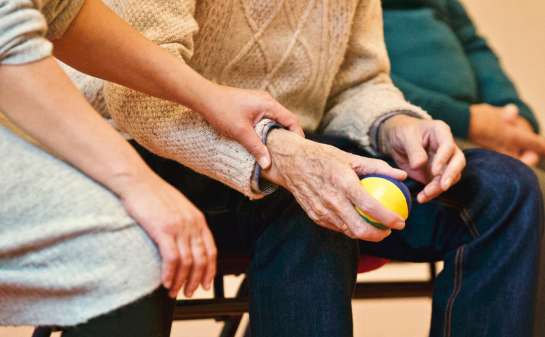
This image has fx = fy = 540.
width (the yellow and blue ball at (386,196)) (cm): 6
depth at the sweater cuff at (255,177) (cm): 60
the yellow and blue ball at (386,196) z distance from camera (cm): 56
